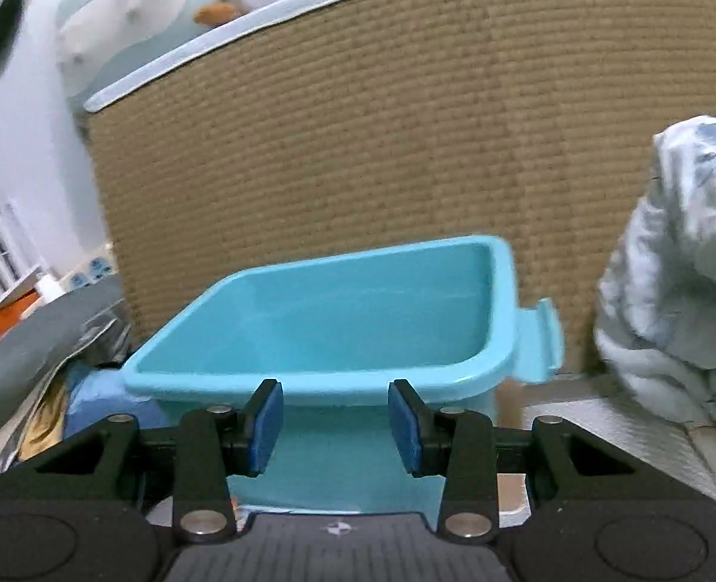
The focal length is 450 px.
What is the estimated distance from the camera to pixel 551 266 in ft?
1.34

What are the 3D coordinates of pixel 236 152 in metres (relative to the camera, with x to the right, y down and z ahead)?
(-0.137, -0.156, 0.476)

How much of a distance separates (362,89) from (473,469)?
421 mm

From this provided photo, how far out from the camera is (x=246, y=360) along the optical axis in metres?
0.41

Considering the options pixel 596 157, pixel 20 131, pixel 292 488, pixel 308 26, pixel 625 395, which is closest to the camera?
pixel 292 488

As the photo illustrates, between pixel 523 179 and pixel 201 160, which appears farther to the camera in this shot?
pixel 201 160

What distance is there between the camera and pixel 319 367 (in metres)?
0.42

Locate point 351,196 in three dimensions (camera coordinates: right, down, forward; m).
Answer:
(-0.006, -0.098, 0.458)

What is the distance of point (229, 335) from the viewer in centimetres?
39.4

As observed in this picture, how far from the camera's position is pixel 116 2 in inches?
18.91

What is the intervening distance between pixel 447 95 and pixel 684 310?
289 millimetres

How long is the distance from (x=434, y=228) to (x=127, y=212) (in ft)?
1.32

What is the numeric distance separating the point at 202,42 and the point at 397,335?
0.39m

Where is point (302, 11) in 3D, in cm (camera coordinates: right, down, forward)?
(-5.5, -29.4, 40.2)

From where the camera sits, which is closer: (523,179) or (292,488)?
(292,488)

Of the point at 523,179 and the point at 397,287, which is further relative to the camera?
the point at 523,179

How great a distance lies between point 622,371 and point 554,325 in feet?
0.33

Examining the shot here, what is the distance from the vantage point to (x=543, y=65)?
36.5 centimetres

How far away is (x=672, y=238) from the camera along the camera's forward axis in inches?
10.11

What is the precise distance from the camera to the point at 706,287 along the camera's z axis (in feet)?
0.80

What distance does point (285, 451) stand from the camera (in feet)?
0.87

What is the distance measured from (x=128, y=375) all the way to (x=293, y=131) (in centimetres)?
30.3

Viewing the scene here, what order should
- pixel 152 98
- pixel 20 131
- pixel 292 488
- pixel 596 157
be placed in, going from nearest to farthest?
pixel 292 488
pixel 596 157
pixel 152 98
pixel 20 131
